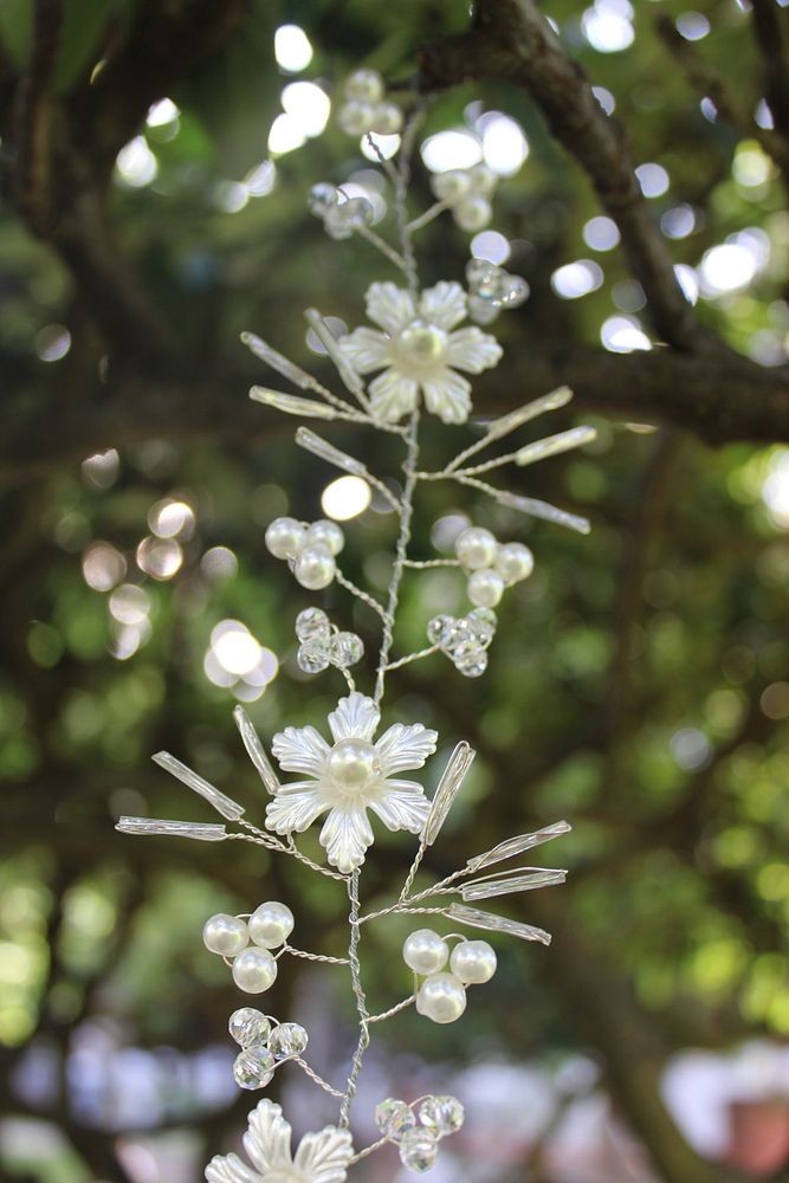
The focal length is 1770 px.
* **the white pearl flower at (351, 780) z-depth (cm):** 22.7
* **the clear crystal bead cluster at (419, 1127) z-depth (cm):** 21.7
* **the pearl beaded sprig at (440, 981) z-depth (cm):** 22.3
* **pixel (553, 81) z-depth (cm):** 25.6
